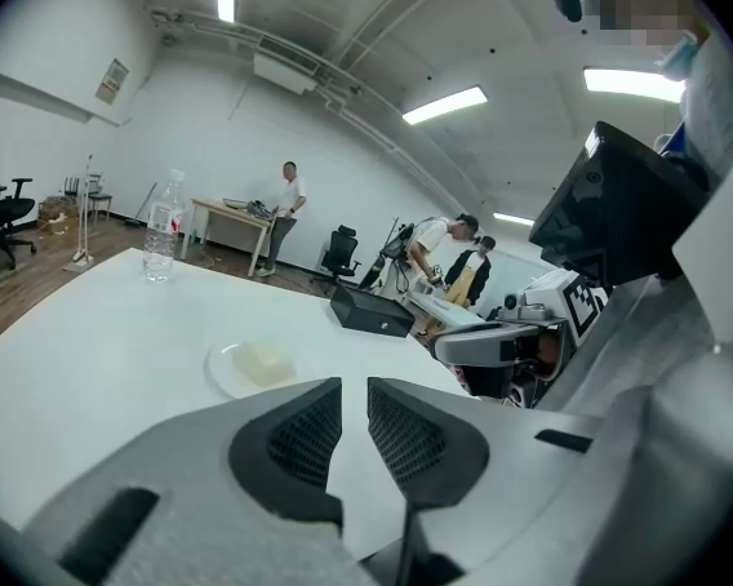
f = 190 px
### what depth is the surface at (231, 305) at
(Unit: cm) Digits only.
35.0

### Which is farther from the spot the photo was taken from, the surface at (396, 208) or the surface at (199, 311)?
surface at (396, 208)

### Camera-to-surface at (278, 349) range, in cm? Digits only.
25.2

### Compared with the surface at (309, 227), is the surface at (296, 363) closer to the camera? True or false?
true

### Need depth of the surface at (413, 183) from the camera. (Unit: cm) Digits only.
346.9

